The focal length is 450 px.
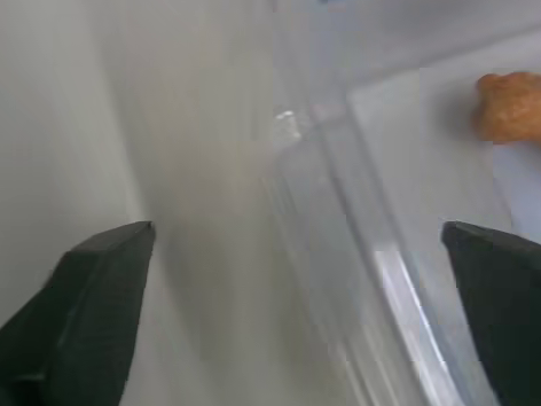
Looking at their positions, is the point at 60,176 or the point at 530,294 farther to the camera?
the point at 60,176

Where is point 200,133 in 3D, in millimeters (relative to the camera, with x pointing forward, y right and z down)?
(119, -19, -18)

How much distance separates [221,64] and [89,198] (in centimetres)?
5.0

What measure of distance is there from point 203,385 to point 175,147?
0.059 metres

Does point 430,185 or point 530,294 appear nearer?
point 530,294

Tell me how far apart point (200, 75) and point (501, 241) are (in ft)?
0.277

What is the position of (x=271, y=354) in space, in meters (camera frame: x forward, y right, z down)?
(0.110, 0.000, 0.037)

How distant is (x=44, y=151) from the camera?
0.112 m

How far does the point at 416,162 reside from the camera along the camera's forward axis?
13.2 centimetres

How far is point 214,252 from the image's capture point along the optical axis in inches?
4.47

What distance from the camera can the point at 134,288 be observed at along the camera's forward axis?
0.284ft

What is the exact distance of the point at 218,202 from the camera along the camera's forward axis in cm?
11.6

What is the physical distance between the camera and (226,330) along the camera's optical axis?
0.110 meters

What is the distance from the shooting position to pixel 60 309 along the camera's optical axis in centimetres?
6.3

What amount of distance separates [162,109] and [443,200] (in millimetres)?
84

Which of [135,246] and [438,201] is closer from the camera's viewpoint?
[135,246]

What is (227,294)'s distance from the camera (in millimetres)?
112

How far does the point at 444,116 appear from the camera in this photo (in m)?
0.136

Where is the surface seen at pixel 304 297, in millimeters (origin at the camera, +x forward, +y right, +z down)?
(114, 8, 24)

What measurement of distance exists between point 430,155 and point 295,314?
0.062 metres

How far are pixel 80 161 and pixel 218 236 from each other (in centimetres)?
3.9
